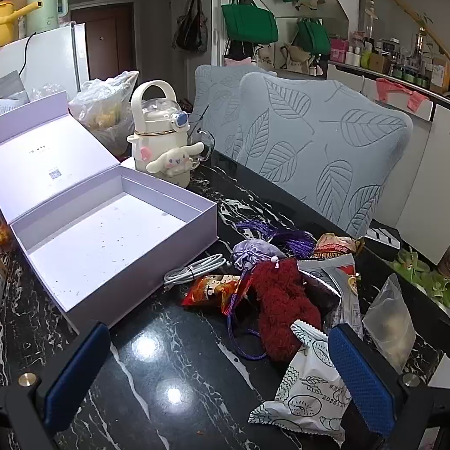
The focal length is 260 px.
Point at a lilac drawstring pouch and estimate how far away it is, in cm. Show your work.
Position in the image: (256, 254)
Edge pixels: (231, 262), (273, 245)
Apparent size = sqrt((273 - 231)^2 + (262 - 245)^2) = 45 px
Actual size ≈ 5.3 cm
Depth = focal length * actual size / apparent size = 260 * 5.3 / 45 = 30.6 cm
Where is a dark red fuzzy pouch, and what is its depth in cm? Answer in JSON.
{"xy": [282, 304], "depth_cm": 21.3}
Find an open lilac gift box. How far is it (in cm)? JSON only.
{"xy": [114, 239], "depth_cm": 36.2}
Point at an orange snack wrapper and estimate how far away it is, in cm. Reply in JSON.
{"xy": [213, 289], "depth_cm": 25.8}
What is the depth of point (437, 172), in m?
1.039
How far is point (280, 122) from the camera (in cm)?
57.1
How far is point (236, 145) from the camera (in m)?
0.667
